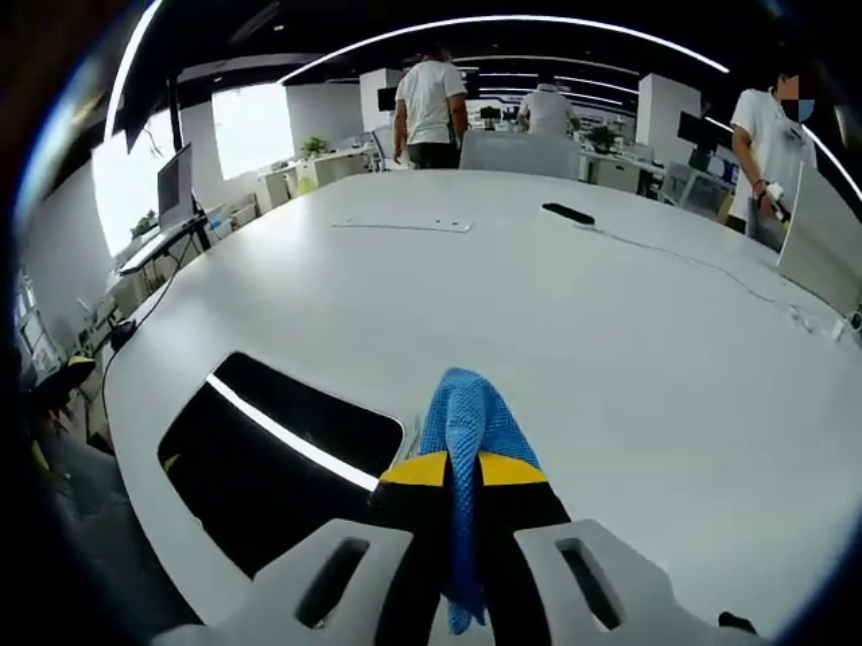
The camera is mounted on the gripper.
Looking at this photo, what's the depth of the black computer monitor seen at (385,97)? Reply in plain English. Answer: As far as I can tell, the black computer monitor seen at (385,97) is 289.9 centimetres from the camera.
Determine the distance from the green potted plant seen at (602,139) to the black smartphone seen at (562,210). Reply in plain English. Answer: Straight-line distance, the green potted plant seen at (602,139) to the black smartphone seen at (562,210): 280.4 centimetres.
